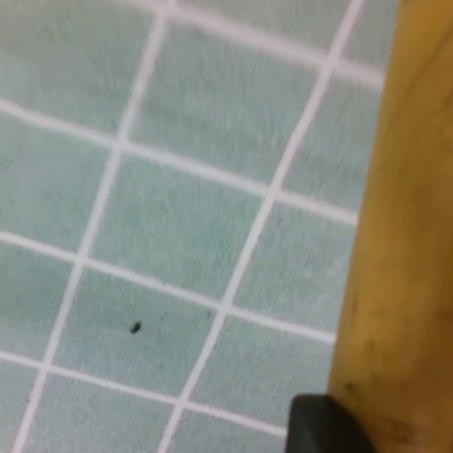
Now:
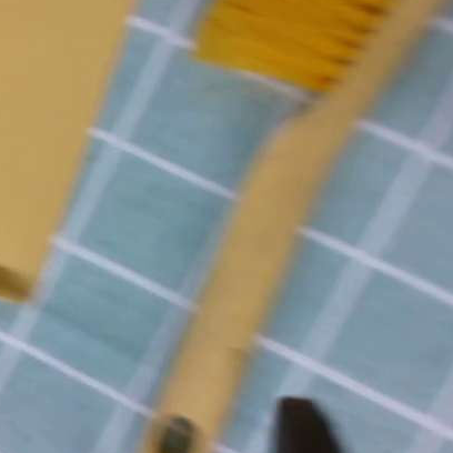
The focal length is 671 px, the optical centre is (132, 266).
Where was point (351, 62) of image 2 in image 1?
out of view
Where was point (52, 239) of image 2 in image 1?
out of view
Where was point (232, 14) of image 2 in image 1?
out of view
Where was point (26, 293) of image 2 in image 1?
out of view
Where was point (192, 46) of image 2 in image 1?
out of view
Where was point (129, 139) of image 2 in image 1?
out of view
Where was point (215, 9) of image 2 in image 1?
out of view
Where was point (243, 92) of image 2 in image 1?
out of view
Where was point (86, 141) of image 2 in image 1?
out of view
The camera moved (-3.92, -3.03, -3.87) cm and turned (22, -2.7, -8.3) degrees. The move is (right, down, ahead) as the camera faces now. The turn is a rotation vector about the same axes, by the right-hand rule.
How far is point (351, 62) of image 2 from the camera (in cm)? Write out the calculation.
Match in image 1: out of view, so can't triangulate
Depth by eye ≈ 21.5 cm
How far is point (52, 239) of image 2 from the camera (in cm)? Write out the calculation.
Match in image 1: out of view, so can't triangulate
Depth by eye ≈ 24.5 cm
